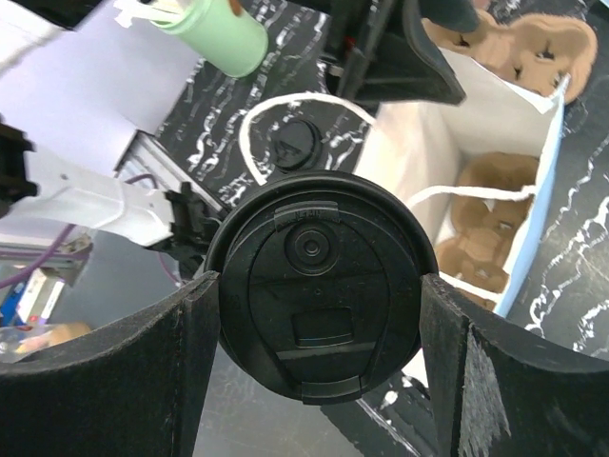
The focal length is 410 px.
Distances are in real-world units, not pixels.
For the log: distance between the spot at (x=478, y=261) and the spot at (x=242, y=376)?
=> 401 millimeters
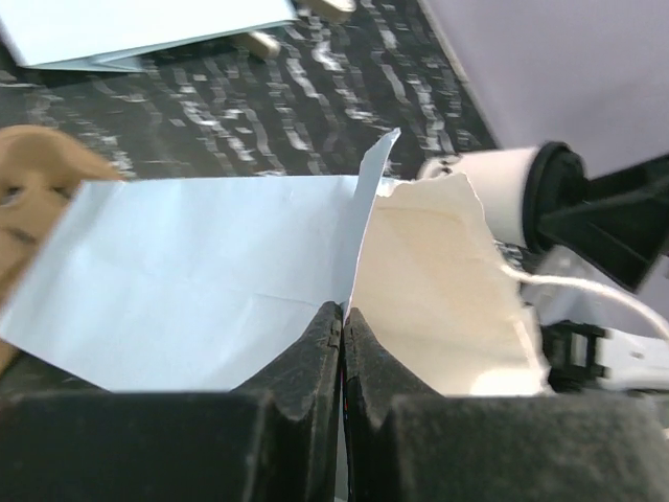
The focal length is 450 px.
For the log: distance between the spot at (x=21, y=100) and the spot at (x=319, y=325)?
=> 401 millimeters
